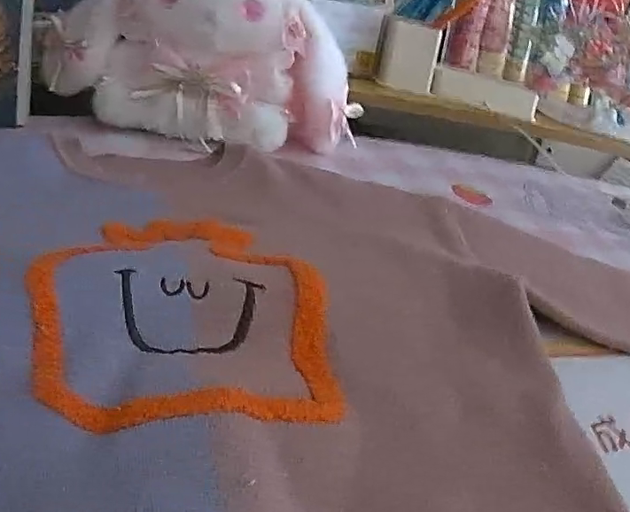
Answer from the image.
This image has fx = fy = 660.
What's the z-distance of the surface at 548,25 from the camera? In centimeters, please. 70.0 cm
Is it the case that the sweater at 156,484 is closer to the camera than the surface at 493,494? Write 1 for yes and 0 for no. 1
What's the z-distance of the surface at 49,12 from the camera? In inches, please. 21.9 in
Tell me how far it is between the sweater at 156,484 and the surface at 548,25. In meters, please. 0.686 m
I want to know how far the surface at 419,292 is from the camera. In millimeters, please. 372 mm
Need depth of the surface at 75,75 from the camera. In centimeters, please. 50.7 cm
